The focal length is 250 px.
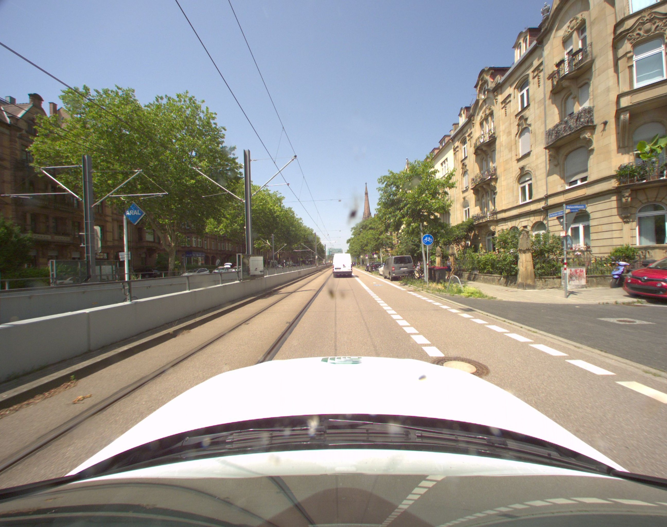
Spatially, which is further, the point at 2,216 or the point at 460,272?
the point at 2,216

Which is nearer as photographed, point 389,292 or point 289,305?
point 289,305

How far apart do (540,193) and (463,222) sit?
7.50 meters

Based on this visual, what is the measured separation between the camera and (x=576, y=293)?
10193 mm

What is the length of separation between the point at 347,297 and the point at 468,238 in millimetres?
23466

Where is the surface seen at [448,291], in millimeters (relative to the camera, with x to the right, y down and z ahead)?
(5219, 1369, 11820)

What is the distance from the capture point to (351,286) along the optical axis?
16396 mm

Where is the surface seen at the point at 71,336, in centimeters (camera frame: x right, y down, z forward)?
(-421, 117, 394)

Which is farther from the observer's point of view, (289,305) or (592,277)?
(592,277)

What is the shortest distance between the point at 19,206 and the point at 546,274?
43986mm

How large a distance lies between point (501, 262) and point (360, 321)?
10495 millimetres

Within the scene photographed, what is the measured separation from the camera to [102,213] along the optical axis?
34.0 m

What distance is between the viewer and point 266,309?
8.85m

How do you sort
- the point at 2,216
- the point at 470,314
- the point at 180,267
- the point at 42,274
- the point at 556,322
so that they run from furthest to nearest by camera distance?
the point at 180,267 → the point at 2,216 → the point at 42,274 → the point at 470,314 → the point at 556,322

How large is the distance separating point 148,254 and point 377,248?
37.7m

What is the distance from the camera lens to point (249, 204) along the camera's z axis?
12303 millimetres

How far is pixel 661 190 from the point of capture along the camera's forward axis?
11.9 metres

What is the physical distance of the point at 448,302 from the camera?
960 centimetres

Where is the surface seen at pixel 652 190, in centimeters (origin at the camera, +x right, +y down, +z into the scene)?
(1517, -340, 1203)

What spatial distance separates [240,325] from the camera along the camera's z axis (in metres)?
6.57

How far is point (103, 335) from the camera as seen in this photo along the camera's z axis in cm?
443

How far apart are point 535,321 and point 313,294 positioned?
29.3 ft

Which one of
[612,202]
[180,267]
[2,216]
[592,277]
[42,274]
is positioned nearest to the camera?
[592,277]
